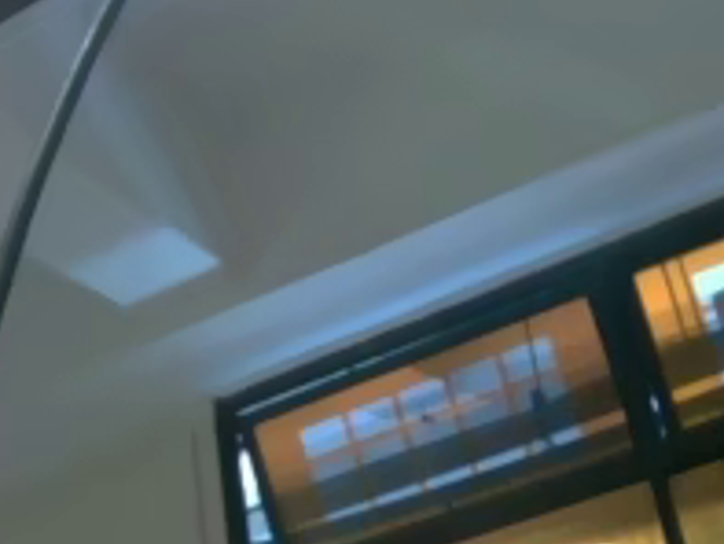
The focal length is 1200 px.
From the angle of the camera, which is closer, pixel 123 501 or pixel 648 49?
pixel 648 49

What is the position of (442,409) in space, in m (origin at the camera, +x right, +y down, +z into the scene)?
(0.225, 0.375, 3.223)

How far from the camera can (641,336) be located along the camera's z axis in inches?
118.99

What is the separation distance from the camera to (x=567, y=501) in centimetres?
293.4

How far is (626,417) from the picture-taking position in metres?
2.957

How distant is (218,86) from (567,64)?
0.804 meters

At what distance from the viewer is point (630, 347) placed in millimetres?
3014

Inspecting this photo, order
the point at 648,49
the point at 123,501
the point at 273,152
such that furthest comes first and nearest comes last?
1. the point at 123,501
2. the point at 273,152
3. the point at 648,49

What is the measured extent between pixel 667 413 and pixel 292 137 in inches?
45.60

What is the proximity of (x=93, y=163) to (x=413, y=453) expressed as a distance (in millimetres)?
1106

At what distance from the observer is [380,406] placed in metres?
3.319

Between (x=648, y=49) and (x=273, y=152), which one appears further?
(x=273, y=152)

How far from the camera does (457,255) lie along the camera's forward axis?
122.36 inches

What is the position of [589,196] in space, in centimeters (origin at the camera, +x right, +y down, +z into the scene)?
(57.5, -18.6, 297.6)

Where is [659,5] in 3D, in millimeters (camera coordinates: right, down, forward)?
(665, -588, 2660)

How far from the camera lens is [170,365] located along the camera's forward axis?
3.353 meters

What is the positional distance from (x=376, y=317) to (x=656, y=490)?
904 millimetres

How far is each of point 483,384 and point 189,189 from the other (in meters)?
0.902

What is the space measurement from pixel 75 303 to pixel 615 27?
1540 mm

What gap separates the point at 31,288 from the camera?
10.449 ft

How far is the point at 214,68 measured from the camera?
2830 mm

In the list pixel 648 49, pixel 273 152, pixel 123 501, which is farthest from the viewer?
pixel 123 501
